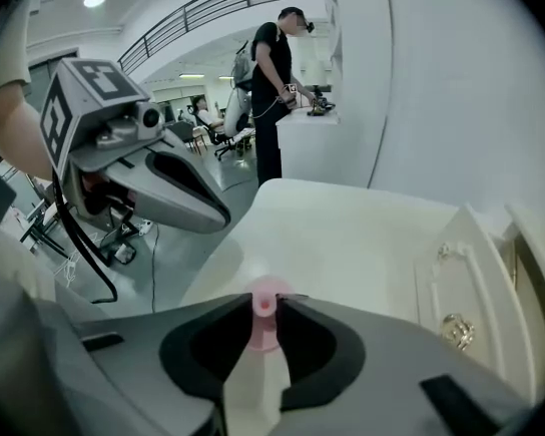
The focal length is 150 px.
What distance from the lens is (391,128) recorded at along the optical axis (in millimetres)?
581

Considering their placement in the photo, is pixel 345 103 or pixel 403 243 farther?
pixel 345 103

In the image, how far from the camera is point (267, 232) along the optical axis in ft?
0.572

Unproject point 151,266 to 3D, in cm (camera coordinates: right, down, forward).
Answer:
(-100.1, 40.1, 101.0)

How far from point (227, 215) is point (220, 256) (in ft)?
0.167

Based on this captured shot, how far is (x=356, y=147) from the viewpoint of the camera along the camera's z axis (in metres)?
0.774

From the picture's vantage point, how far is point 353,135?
28.96 inches

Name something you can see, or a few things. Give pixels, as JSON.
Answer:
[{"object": "gold knob", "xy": [459, 333]}, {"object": "person", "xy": [278, 76]}]

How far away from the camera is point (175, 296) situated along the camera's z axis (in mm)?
849

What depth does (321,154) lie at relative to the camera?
869 millimetres

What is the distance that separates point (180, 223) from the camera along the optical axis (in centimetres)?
10.9

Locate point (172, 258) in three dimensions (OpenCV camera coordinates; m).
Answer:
(-0.817, 0.330, 1.074)

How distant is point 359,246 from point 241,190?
67.80 inches

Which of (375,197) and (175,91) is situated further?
(175,91)

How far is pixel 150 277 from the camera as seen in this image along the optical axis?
938 millimetres

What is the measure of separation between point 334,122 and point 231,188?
1.390 meters

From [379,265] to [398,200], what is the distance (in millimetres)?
131
